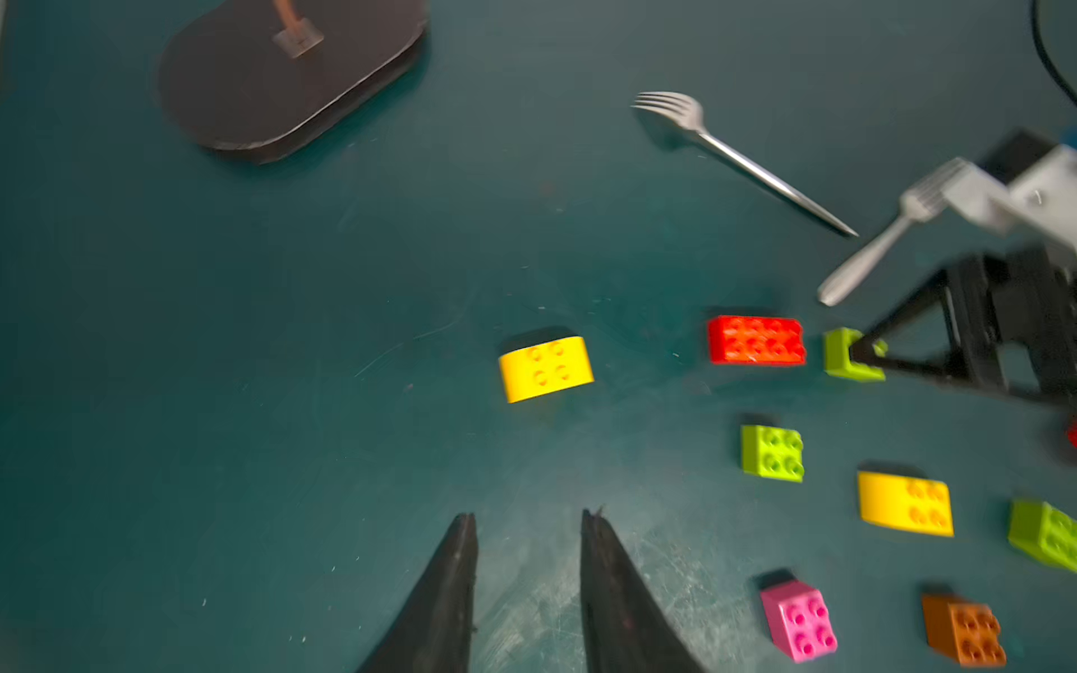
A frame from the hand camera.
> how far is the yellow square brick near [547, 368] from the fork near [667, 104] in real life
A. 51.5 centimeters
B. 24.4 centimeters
B.
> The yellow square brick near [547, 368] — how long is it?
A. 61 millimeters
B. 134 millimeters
A.
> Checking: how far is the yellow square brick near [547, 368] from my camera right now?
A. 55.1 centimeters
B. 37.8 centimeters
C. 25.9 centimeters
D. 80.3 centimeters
C.
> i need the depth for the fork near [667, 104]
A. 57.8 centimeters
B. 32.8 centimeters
B.
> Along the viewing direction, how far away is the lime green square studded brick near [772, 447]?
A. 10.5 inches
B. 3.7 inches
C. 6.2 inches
A.
